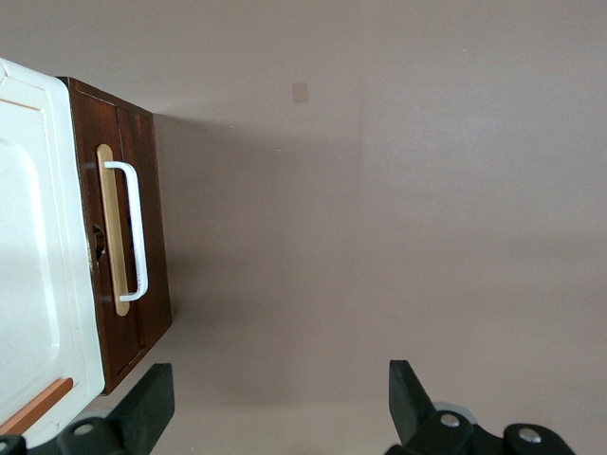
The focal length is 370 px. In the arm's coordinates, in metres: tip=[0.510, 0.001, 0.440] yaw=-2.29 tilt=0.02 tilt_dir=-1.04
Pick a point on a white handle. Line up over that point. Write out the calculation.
White handle: at (129, 171)
Spot straight below the gripper: (295, 224)
Error right in the image: about -0.190 m
Error up in the image: about 0.086 m
Image right, in the arm's axes = (cos(yaw), sin(yaw)) = (cos(-2.29), sin(-2.29)) = (-0.659, -0.752)
Image up, in the arm's axes = (-sin(yaw), cos(yaw)) = (0.752, -0.659)
Move = error right * image right + error up * image up = -0.190 * (-0.659, -0.752) + 0.086 * (0.752, -0.659) = (0.190, 0.086) m
Target = tip + move = (0.510, 0.001) + (0.190, 0.086) = (0.700, 0.087) m
Distance to move = sqrt(0.190^2 + 0.086^2) = 0.209 m
Lined up before moving (within 0.02 m)? 0.209 >= 0.02, so no
